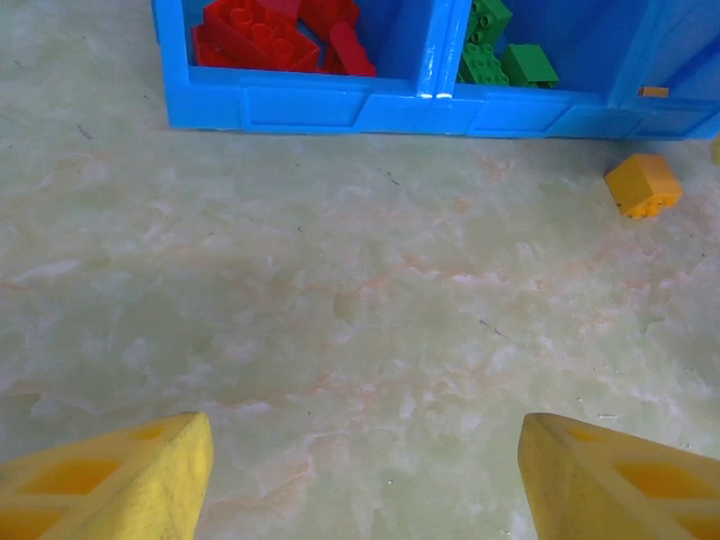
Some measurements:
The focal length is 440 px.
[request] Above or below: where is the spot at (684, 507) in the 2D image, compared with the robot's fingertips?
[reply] below
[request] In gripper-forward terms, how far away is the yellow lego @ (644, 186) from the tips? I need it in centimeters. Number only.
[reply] 26.1
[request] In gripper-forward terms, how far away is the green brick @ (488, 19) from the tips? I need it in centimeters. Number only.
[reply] 34.8
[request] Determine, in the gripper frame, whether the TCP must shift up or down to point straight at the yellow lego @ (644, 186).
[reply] down
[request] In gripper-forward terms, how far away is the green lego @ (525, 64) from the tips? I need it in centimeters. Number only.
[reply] 31.5
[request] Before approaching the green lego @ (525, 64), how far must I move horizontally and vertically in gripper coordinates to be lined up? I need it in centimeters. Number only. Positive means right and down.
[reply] (+12.4, -4.5)
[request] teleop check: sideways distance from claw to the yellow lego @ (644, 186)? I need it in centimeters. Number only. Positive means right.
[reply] +21.2
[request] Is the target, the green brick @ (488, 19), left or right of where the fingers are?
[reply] right
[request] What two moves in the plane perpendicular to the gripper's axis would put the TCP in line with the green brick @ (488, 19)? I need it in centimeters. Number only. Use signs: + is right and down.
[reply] (+9.8, -7.6)
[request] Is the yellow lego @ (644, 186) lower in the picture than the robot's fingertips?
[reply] no
